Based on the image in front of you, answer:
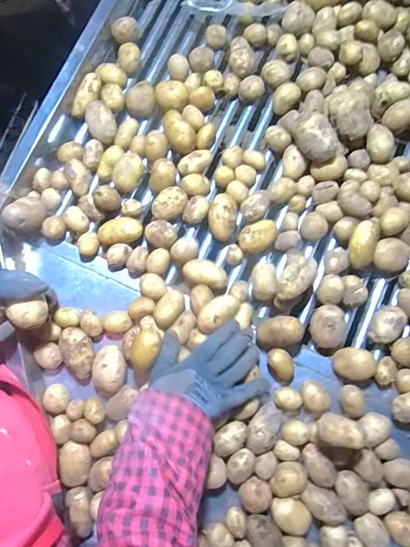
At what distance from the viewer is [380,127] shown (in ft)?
1.878

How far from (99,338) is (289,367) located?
0.292 metres

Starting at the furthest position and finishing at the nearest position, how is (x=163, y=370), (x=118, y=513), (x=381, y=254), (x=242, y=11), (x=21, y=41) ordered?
(x=21, y=41) → (x=242, y=11) → (x=381, y=254) → (x=163, y=370) → (x=118, y=513)

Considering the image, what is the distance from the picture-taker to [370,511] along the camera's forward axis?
506 millimetres

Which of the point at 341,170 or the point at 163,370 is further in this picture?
the point at 341,170

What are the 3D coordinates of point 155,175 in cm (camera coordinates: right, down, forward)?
(-7.9, -15.6, 57.9)

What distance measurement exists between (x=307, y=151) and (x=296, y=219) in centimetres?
10.4

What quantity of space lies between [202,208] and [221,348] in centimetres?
21.9

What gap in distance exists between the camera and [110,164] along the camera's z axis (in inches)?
23.24

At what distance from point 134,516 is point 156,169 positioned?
0.463 metres

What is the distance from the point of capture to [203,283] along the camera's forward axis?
54.7cm

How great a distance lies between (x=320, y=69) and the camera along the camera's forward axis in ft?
1.971

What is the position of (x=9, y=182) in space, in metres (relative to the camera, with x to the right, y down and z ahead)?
(-0.300, -0.140, 0.555)

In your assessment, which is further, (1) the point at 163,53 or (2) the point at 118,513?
(1) the point at 163,53

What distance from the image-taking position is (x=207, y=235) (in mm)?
585

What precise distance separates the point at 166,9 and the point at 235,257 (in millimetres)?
489

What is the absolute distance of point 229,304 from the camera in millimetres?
508

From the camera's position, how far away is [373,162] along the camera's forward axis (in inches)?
22.60

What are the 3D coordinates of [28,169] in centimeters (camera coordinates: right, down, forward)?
(-28.5, -16.8, 58.4)

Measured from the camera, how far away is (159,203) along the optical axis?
566 millimetres

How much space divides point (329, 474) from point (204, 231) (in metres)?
0.396

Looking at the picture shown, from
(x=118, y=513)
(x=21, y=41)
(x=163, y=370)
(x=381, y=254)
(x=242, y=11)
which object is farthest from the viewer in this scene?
(x=21, y=41)
